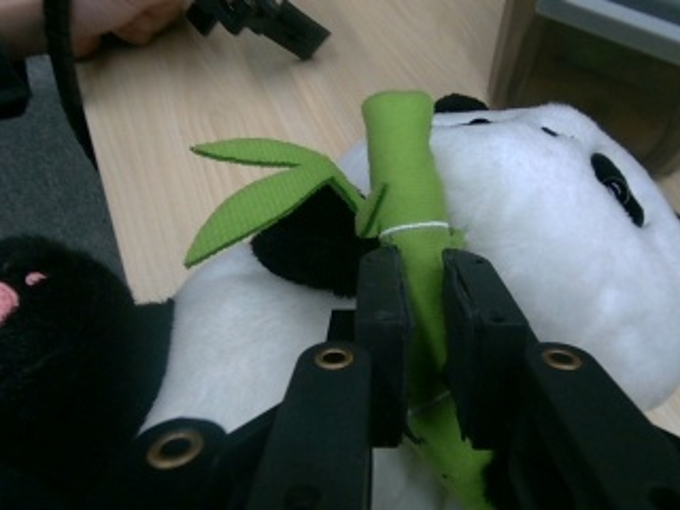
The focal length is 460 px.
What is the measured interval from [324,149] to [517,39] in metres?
0.123

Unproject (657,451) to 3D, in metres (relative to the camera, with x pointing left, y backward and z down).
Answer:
(-0.036, -0.049, 0.023)

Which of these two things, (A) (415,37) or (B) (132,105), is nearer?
(B) (132,105)

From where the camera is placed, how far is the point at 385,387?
0.249 ft

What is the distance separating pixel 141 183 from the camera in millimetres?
273

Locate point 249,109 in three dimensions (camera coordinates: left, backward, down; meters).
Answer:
(0.056, -0.298, -0.092)

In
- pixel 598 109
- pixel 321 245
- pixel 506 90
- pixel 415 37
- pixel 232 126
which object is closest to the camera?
pixel 321 245

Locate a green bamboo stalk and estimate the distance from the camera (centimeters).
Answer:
[409, 168], 10.6 centimeters

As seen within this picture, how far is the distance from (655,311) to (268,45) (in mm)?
299

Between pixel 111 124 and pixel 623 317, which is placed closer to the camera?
pixel 623 317

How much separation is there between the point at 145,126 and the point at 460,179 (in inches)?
9.48

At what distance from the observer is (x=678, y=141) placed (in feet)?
0.765

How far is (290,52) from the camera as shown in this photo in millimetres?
322

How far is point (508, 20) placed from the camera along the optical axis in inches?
9.19

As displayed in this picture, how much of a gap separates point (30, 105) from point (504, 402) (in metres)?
1.466

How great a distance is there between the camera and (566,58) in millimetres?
222

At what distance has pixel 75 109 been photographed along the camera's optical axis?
29.8 cm

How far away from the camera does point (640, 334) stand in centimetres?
10.2
